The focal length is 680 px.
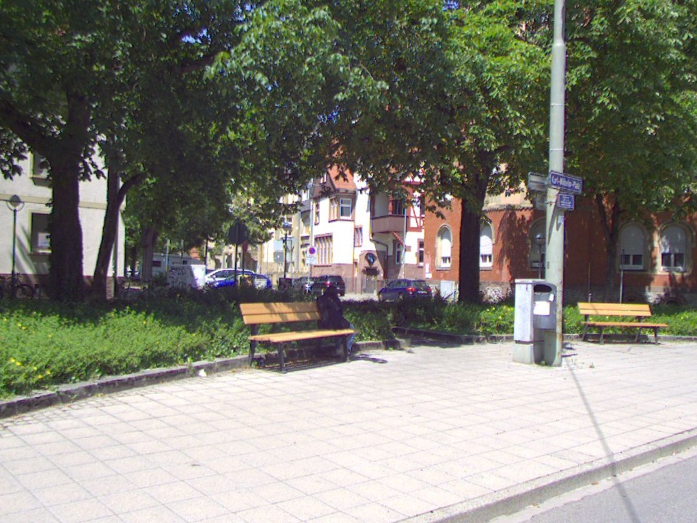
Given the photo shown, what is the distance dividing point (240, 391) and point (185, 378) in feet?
2.78

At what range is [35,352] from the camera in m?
6.37

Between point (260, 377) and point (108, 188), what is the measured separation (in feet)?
61.8

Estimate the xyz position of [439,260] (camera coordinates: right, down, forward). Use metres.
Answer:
(5.72, -0.05, 44.01)

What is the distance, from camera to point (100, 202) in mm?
28617

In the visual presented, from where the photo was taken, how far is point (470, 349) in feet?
40.1

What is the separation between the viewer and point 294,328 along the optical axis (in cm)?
1037

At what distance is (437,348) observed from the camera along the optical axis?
1209 cm

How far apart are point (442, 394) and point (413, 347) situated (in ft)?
13.7

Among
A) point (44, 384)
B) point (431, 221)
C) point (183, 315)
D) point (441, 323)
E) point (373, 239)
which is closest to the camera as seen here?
point (44, 384)

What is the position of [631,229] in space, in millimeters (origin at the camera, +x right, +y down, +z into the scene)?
(14842, -1582, 37266)

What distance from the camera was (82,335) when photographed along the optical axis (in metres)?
7.67

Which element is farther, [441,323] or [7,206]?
[7,206]

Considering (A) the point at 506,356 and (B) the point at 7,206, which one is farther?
(B) the point at 7,206

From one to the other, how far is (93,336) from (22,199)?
71.2 ft

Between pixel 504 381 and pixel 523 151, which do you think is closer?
pixel 504 381

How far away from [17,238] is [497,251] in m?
24.2

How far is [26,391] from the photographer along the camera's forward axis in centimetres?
588

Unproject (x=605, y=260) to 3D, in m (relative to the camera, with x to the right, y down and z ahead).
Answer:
(13.47, -0.04, 37.08)

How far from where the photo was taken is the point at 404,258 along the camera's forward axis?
47641 millimetres

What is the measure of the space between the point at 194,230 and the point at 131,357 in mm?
56817

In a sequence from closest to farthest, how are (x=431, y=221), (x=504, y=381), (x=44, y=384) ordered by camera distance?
(x=44, y=384) → (x=504, y=381) → (x=431, y=221)

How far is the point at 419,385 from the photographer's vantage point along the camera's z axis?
8191mm
